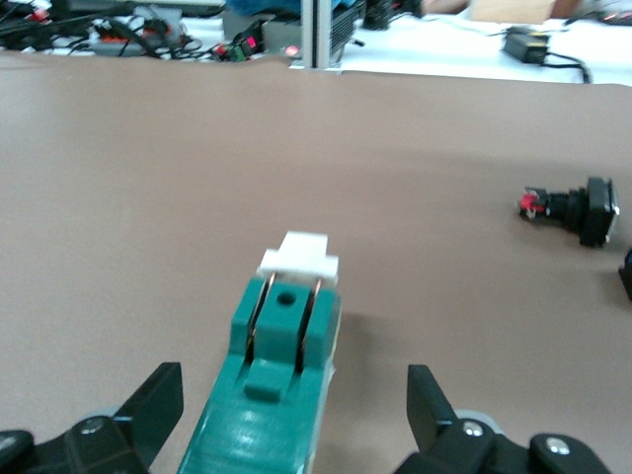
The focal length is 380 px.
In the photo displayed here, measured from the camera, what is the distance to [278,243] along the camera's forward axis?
0.276 meters

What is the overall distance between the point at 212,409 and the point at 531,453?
4.26 inches

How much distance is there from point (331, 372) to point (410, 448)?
4.7 cm

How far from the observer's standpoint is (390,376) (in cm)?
19.5

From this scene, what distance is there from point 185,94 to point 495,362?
0.490 meters

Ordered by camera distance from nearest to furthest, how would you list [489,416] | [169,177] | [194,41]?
[489,416] < [169,177] < [194,41]

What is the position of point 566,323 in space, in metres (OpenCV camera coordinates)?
(0.146, 0.049, 0.224)

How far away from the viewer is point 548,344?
0.213 meters

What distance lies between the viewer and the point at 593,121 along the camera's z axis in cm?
46.7

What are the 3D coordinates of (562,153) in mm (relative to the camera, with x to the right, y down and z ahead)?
(256, -92, 400)

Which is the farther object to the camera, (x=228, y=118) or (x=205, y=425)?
(x=228, y=118)

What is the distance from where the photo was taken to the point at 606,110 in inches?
19.74

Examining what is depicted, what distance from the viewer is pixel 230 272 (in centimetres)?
25.2

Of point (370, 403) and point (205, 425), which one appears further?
point (370, 403)

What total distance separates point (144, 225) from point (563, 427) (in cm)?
28.7

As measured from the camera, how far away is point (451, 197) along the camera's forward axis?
1.078 feet

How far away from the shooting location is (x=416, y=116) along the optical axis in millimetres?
470

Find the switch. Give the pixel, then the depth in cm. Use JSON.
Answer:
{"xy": [287, 337], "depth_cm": 15.8}
